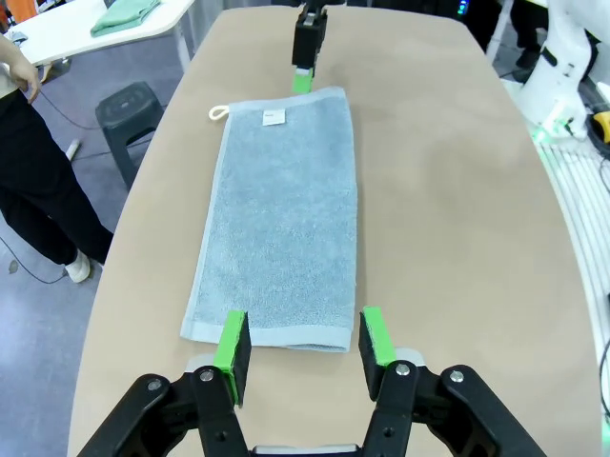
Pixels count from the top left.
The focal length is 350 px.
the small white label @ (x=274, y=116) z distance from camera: 47.9 cm.
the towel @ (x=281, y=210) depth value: 39.7 cm.
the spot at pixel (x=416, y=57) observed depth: 57.4 cm.
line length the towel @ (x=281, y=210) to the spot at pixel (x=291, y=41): 40.7 cm.
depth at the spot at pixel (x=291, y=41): 60.3 cm.
